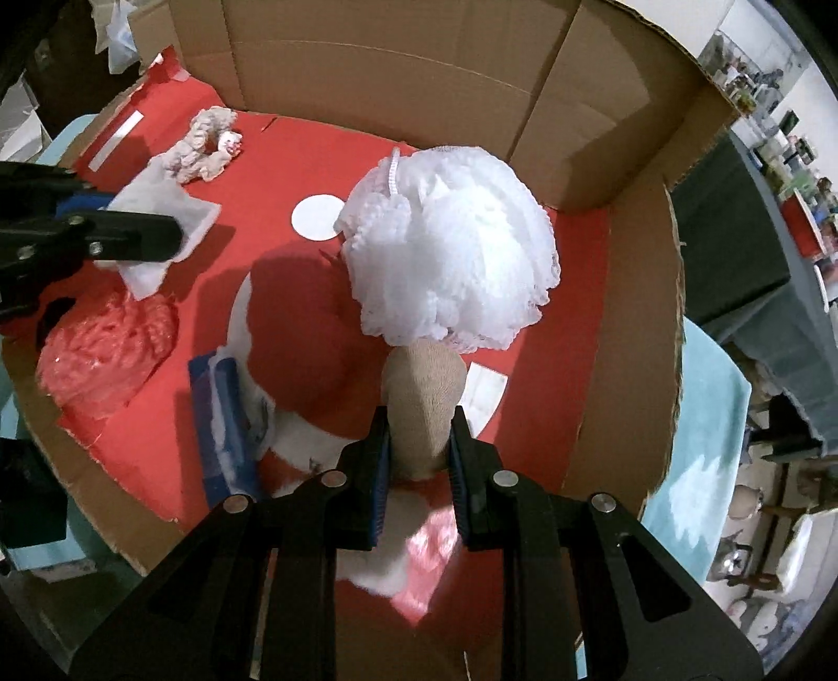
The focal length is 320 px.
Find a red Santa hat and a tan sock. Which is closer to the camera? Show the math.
Red Santa hat: pixel (298, 325), depth: about 13.9 cm
Tan sock: pixel (424, 393), depth: about 10.3 cm
Compare the depths: 10.3 < 13.9
Closer to the camera: tan sock
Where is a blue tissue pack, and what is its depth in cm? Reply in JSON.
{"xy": [222, 419], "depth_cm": 10.9}
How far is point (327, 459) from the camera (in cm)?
12.3
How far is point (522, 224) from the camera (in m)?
0.10
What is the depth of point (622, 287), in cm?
12.1
